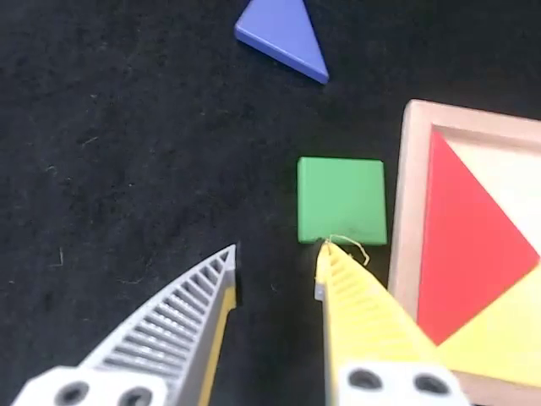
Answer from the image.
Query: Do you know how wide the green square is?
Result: ~3.5 centimeters
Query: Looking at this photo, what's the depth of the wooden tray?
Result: ~15.8 centimeters
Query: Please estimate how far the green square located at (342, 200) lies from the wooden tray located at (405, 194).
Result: ~2.7 centimeters
